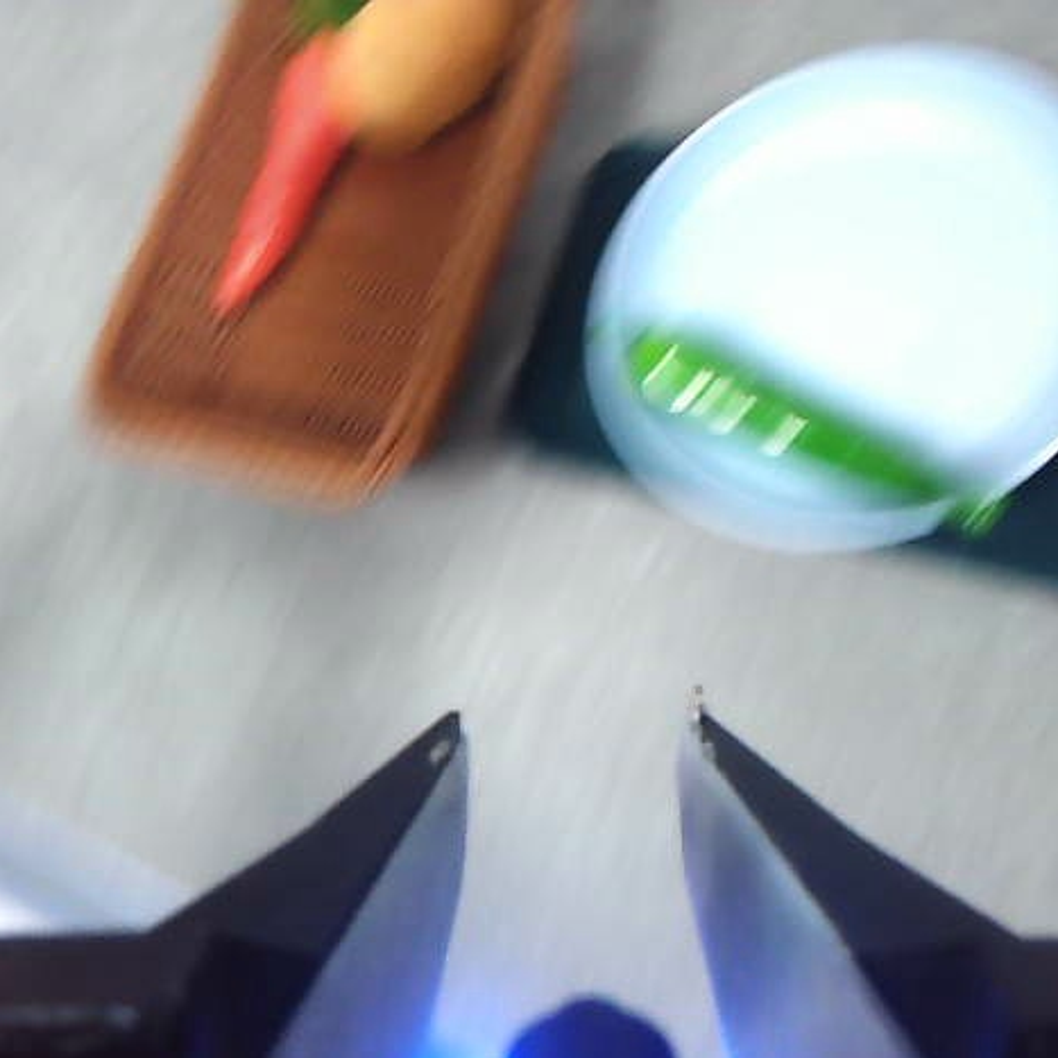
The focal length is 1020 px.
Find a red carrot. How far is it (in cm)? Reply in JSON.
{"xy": [279, 186], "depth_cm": 49.5}
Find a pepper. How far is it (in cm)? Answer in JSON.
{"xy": [796, 422], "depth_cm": 37.9}
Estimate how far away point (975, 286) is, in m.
0.385
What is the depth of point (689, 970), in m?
0.370
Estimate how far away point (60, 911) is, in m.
0.490
